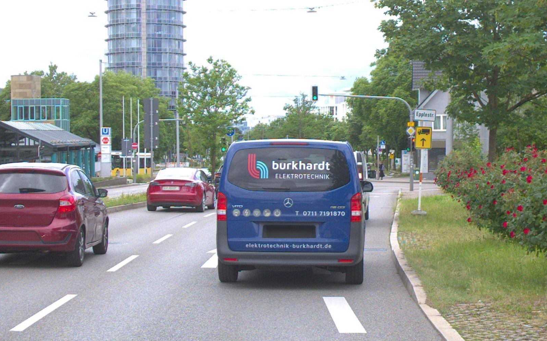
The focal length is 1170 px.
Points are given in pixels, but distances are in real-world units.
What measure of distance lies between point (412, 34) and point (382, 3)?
115 centimetres

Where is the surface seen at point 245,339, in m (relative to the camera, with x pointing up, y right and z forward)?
(-1.50, -0.25, 10.41)

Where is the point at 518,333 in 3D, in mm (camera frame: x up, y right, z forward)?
(-1469, 2219, 10538)

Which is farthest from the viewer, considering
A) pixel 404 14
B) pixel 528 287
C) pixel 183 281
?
pixel 404 14

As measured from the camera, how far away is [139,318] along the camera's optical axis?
462 inches

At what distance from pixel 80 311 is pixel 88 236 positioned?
4.79 m

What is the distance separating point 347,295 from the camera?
13.9 metres

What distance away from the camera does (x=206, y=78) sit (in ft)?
215

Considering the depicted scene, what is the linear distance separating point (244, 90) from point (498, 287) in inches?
2101

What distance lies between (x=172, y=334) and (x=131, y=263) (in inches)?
305

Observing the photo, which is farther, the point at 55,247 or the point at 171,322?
the point at 55,247

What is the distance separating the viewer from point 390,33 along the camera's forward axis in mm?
31276

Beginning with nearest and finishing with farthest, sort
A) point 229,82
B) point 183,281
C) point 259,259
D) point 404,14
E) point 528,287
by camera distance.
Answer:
point 528,287 < point 259,259 < point 183,281 < point 404,14 < point 229,82

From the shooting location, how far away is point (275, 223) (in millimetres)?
13942

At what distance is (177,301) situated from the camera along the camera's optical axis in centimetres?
1327

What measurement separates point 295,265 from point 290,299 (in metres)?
0.40

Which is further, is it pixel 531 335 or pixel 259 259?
pixel 259 259

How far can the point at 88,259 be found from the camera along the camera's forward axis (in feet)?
61.3

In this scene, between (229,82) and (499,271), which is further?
(229,82)

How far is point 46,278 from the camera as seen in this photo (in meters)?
15.6

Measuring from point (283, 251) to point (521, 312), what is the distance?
10.6ft

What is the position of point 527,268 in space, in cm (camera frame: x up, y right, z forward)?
(-130, 340, 1562)

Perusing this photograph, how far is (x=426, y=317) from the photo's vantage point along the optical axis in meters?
12.1
